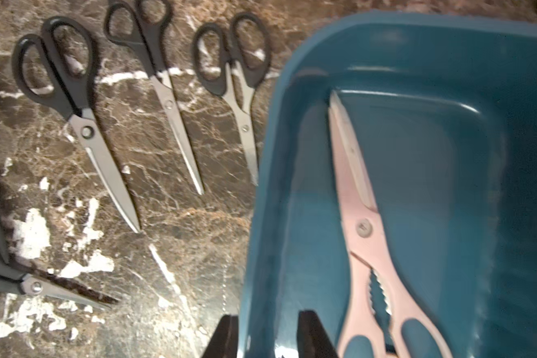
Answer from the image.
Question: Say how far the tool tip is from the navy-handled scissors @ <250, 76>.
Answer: ~163 mm.

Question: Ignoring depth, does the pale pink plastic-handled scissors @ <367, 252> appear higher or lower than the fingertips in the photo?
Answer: Higher.

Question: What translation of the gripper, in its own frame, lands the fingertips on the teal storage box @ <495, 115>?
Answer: Right 146 mm, up 40 mm, forward 116 mm.

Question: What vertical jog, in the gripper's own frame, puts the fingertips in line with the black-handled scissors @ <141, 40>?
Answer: Up 79 mm.

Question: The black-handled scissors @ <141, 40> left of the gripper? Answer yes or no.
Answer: Yes.

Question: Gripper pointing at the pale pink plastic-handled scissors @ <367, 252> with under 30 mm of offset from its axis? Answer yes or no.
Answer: No.

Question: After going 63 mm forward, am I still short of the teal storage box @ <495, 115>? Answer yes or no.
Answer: Yes.

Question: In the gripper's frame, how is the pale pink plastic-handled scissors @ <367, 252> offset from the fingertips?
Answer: Right 64 mm, down 37 mm, forward 81 mm.

